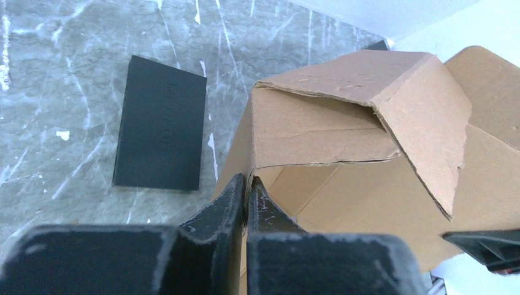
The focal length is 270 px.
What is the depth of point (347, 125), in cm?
14.2
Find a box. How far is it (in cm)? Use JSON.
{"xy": [356, 141], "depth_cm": 13.5}
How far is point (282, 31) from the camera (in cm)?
51.8
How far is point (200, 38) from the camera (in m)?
0.408
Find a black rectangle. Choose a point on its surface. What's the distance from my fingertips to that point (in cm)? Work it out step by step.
Where the fingertips would meet: at (248, 180), depth ≈ 14.9 cm
Black rectangle: at (159, 144), depth ≈ 32.4 cm
Forward = object depth − fingertip depth = 32.4 − 14.9 = 17.5 cm
Right of the fingertips ≈ -11.6 cm
Down from the fingertips ≈ -2.4 cm
Total distance = √(forward² + right² + down²) = √(17.5² + (-11.6)² + (-2.4)²) = 21.1 cm
